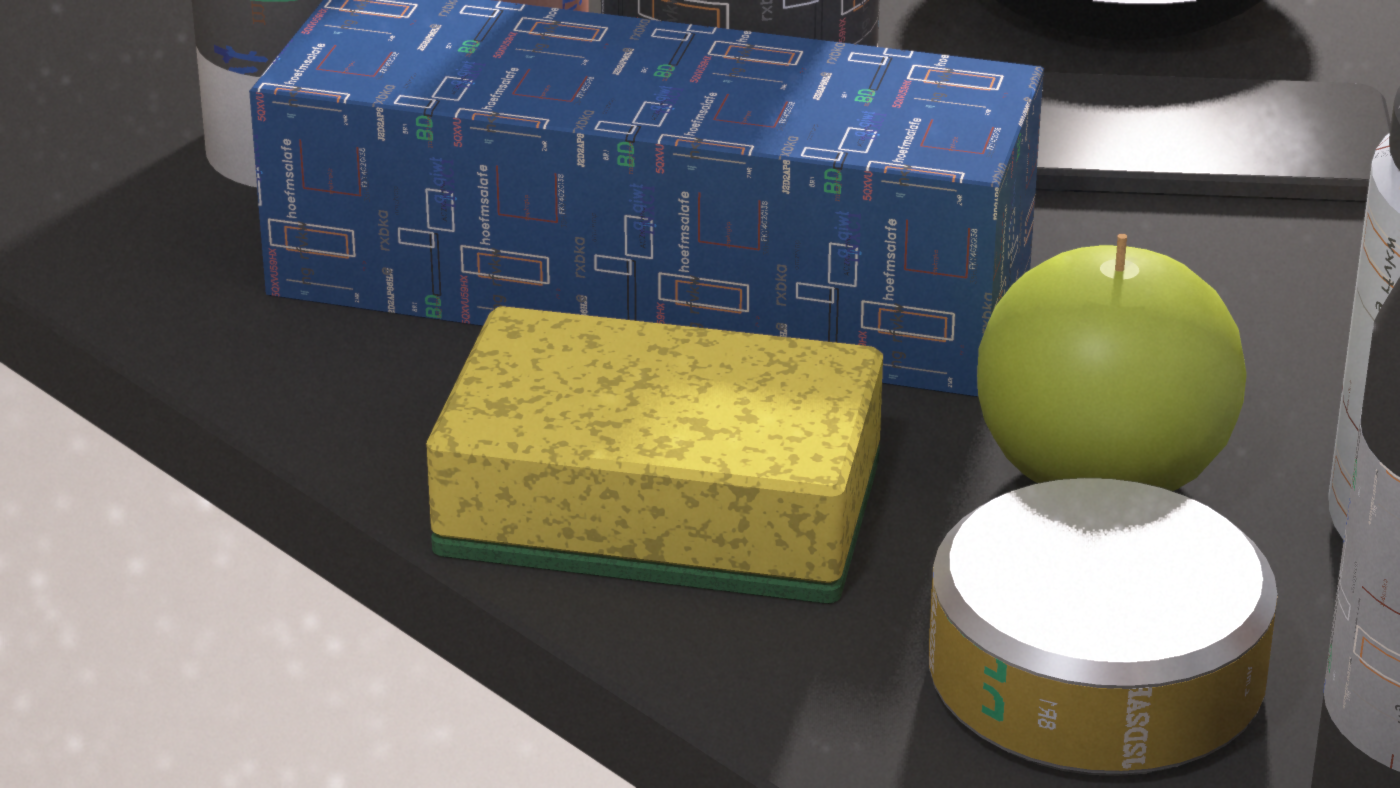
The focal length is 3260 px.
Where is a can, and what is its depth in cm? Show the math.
Location: (1101, 626)
Edge pixels: (930, 618), (1272, 635)
Size in the image = √((1272 − 930)² + (635 − 618)²) = 342 px
Real size ≈ 8.3 cm
Depth = focal length × real size / size in the image = 3260 × 8.3 / 342 = 79.1 cm
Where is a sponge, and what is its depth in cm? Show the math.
Location: (658, 454)
Edge pixels: (435, 425), (873, 478)
Size in the image = √((873 − 435)² + (478 − 425)²) = 441 px
Real size ≈ 11.9 cm
Depth = focal length × real size / size in the image = 3260 × 11.9 / 441 = 88.0 cm
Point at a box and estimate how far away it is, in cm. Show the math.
Location: (647, 176)
Edge pixels: (253, 140), (1032, 234)
Size in the image = √((1032 − 253)² + (234 − 140)²) = 785 px
Real size ≈ 23.1 cm
Depth = focal length × real size / size in the image = 3260 × 23.1 / 785 = 95.9 cm
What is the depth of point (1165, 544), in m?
0.815
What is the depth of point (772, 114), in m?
0.929
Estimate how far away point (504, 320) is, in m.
0.899
